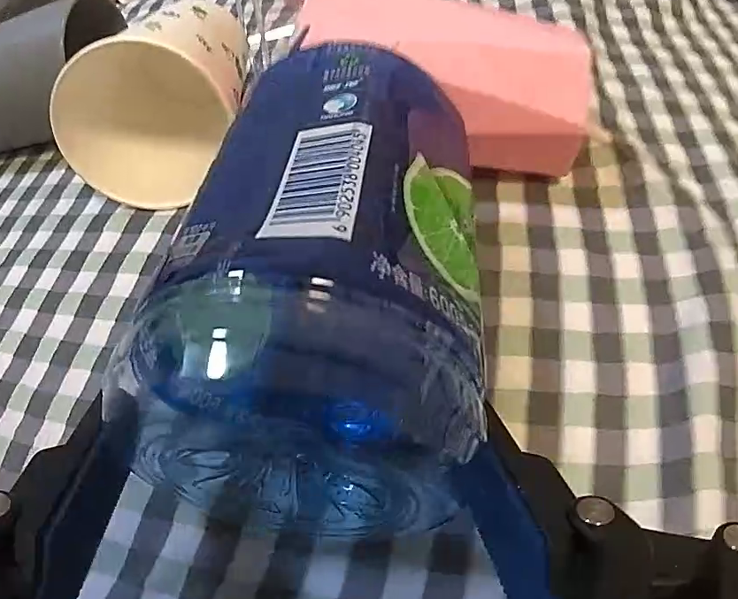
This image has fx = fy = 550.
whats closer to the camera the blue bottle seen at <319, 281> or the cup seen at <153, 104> blue bottle
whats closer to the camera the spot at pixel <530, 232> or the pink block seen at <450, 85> pink block seen at <450, 85>
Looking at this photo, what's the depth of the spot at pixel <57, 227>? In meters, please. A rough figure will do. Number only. 0.20
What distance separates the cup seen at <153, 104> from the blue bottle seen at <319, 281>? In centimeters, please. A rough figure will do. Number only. 14
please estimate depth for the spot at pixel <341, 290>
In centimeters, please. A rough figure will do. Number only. 8
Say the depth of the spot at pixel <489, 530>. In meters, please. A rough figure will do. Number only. 0.09
